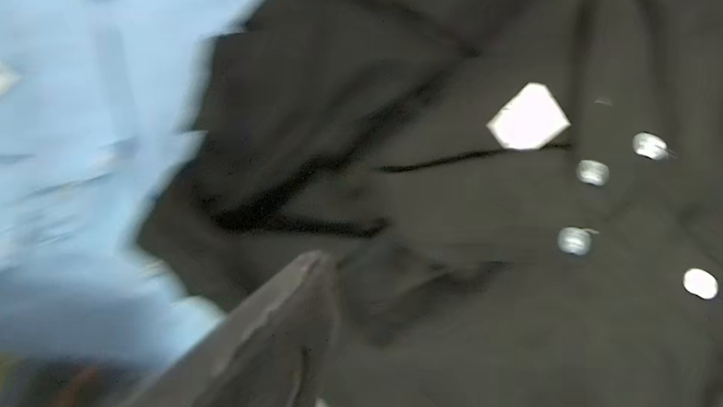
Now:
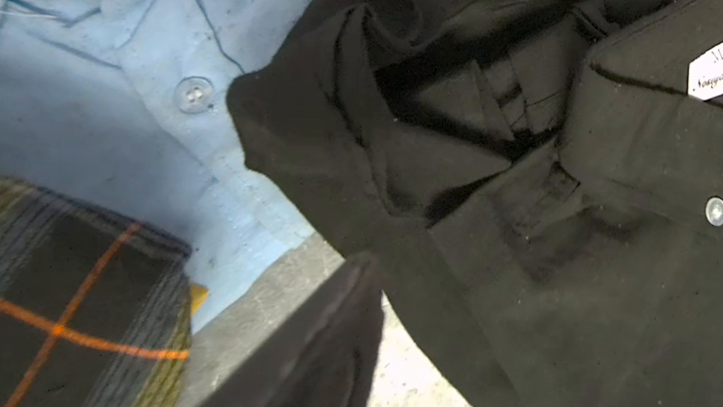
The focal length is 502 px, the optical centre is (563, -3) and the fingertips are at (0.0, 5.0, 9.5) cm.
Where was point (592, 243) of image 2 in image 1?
[437, 301]
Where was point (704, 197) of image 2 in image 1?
[554, 231]
